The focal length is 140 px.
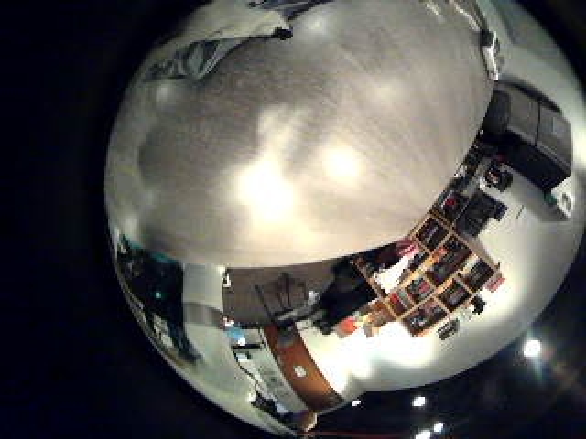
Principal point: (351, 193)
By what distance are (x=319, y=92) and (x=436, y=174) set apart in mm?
340

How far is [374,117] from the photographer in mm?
152

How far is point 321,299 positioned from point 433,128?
125.74 inches

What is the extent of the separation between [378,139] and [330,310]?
301.9cm

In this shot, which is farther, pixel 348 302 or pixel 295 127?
pixel 348 302

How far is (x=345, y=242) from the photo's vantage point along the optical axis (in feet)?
0.873

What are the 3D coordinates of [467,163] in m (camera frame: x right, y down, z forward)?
(1.546, -0.394, 1.459)

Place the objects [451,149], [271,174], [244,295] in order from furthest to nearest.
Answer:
[244,295]
[451,149]
[271,174]

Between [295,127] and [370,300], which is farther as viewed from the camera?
[370,300]

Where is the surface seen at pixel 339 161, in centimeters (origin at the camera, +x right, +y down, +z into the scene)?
(-1.4, -3.8, 16.2)

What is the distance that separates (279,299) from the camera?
5.463 ft

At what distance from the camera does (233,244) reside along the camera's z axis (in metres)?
0.139

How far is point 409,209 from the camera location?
0.344m

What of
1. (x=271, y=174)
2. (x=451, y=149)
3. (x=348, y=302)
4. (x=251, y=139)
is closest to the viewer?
(x=251, y=139)

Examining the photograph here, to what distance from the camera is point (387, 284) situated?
112.9cm

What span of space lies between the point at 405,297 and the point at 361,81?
8.179 feet

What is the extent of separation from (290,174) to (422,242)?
6.571 ft

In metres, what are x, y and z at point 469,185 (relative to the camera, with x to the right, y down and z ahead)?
(1.702, -0.111, 1.593)

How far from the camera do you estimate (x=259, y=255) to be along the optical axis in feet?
0.562

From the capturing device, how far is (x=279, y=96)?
0.306ft

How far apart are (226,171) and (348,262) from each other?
89.62 inches

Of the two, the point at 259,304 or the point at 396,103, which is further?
the point at 259,304

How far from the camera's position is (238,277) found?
112.0 centimetres
